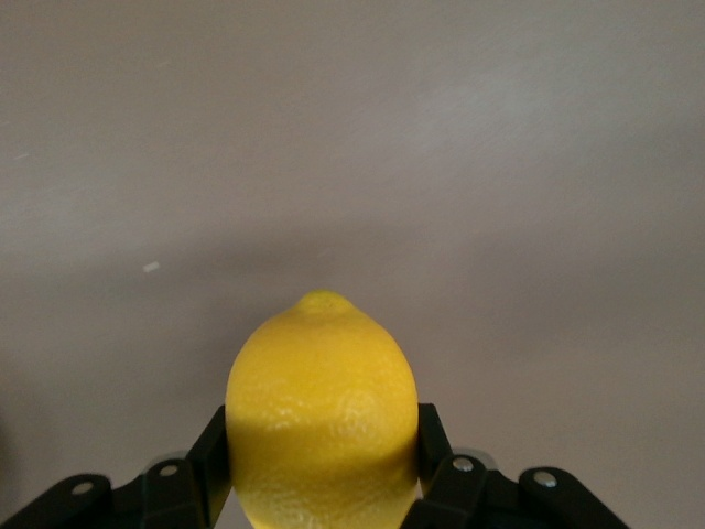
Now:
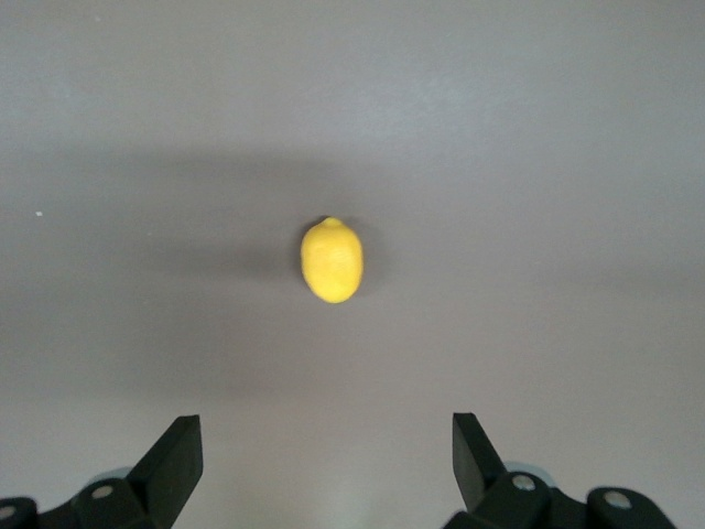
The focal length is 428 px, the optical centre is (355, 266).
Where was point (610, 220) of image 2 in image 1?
out of view
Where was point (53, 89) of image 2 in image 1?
[141, 64]
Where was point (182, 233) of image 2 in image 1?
[378, 240]
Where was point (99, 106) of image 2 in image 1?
[214, 68]
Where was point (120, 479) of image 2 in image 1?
on the gripper
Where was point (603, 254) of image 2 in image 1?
out of view
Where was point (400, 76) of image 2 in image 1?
out of view
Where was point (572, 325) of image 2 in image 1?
out of view
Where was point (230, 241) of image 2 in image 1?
[459, 233]
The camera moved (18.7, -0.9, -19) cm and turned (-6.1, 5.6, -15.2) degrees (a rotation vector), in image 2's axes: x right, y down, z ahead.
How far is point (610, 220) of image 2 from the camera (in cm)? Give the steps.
In image 1: out of view, so can't triangulate
Depth: about 47.9 cm
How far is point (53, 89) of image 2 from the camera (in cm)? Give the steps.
In image 1: (141, 64)
Lens distortion: small
Without the rotation = (141, 64) rotated by (6.1, -5.6, 15.2) degrees = (145, -70)
Parallax in y = -70 - 89 = -159 px
Pixels from centre = -70 - 266 = -336 px
Depth = (focal length * move down - pixels from centre * move ahead) / parallax = (428 * (-0.9) - (-336) * (-19)) / (-159) = (-385.2 - 6384) / (-159) = -6769.2 / (-159) = 42.6 cm
